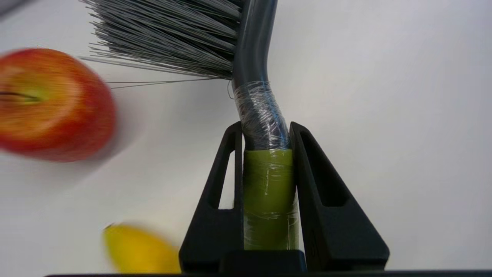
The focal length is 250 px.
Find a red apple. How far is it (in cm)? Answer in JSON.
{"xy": [50, 104], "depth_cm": 16.0}
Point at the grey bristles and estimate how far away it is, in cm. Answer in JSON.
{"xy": [173, 39], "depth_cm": 12.5}
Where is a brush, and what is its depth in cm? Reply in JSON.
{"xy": [269, 196], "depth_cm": 10.4}
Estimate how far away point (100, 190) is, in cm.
21.5
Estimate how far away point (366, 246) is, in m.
0.066
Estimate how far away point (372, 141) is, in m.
0.234
